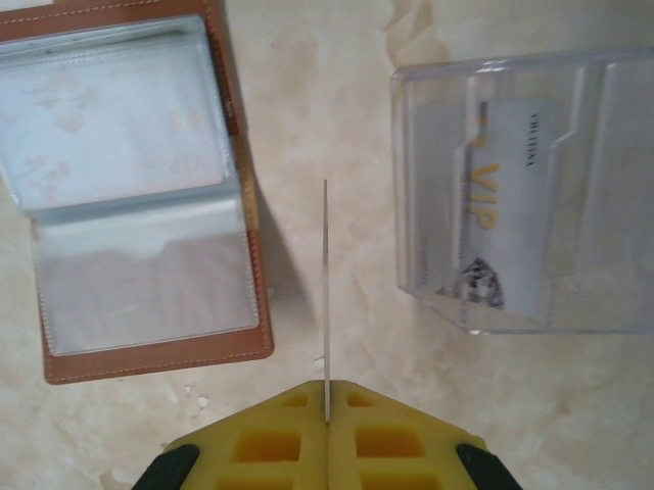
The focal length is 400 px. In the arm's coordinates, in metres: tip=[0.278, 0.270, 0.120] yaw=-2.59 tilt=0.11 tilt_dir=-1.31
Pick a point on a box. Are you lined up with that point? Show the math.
Box: pixel (613, 204)
Where the gripper would land: (319, 245)
Error right in the image ~ 0.145 m
Error up in the image ~ 0.020 m
Image right, in the arm's axes = (cos(yaw), sin(yaw)) = (cos(-2.59), sin(-2.59)) = (-0.852, -0.524)
Image up, in the arm's axes = (-sin(yaw), cos(yaw)) = (0.524, -0.852)
Move = error right * image right + error up * image up = 0.145 * (-0.852, -0.524) + 0.020 * (0.524, -0.852) = (-0.113, -0.093) m
New position = tip + move = (0.278, 0.270) + (-0.113, -0.093) = (0.165, 0.177) m
Distance to move = sqrt((-0.113)**2 + (-0.093)**2) = 0.146 m
Lined up (within 0.02 m)? 0.146 >= 0.02, so no
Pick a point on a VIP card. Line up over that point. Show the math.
VIP card: pixel (501, 204)
Where the gripper would land: (319, 245)
Error right in the image ~ 0.070 m
Error up in the image ~ 0.028 m
Image right, in the arm's axes = (cos(yaw), sin(yaw)) = (cos(-2.59), sin(-2.59)) = (-0.852, -0.524)
Image up, in the arm's axes = (-sin(yaw), cos(yaw)) = (0.524, -0.852)
Move = error right * image right + error up * image up = 0.070 * (-0.852, -0.524) + 0.028 * (0.524, -0.852) = (-0.045, -0.061) m
New position = tip + move = (0.278, 0.270) + (-0.045, -0.061) = (0.233, 0.209) m
Distance to move = sqrt((-0.045)**2 + (-0.061)**2) = 0.076 m
Lined up to begin with (within 0.02 m)? 0.076 >= 0.02, so no
